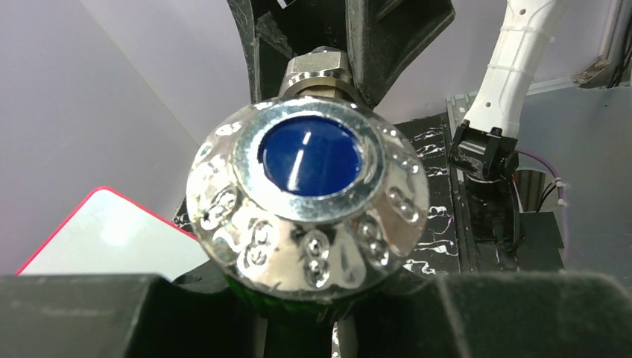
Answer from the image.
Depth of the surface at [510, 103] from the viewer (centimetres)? 43.1
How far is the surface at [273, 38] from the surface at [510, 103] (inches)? 15.3
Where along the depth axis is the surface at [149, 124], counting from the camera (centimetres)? 87.6
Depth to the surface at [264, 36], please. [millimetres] 169
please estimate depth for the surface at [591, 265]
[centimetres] 42.5
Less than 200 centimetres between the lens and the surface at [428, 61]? Yes.
